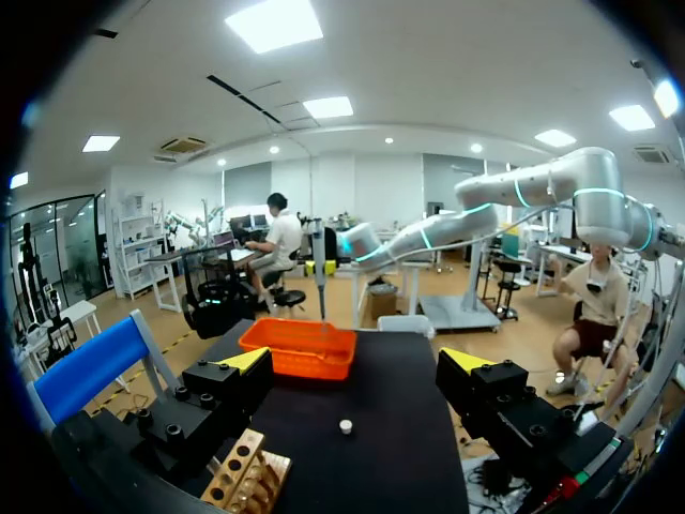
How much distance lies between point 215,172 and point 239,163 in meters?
1.12

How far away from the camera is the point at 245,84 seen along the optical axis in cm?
164.6

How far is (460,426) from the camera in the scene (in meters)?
0.96

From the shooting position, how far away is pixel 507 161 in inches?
164.87

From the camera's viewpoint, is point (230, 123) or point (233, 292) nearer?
point (233, 292)

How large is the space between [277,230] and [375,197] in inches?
127.17

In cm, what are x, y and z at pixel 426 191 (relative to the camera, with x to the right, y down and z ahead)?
(176.7, -176.9, 497.1)

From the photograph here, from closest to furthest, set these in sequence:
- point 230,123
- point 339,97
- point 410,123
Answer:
point 339,97, point 230,123, point 410,123

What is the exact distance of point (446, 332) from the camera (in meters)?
2.04

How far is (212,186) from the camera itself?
5.27 metres

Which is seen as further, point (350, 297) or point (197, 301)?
point (350, 297)

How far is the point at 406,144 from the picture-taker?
414.7cm

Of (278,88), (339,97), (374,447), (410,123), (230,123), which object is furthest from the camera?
(410,123)

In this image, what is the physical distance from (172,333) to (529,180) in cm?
300.5

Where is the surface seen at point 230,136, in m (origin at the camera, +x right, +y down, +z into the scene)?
(-2.159, -2.310, 3.148)

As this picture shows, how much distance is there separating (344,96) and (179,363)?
340.3cm

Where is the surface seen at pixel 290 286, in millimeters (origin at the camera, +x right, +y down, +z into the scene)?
(-968, 325, 3505)

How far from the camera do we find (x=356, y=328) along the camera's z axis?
6.803ft

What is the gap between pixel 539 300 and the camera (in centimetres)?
249.1

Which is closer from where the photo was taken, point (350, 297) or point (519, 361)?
point (519, 361)

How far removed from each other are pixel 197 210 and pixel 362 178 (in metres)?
4.30

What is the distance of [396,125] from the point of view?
319.1cm

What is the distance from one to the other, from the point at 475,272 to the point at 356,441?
2259 millimetres
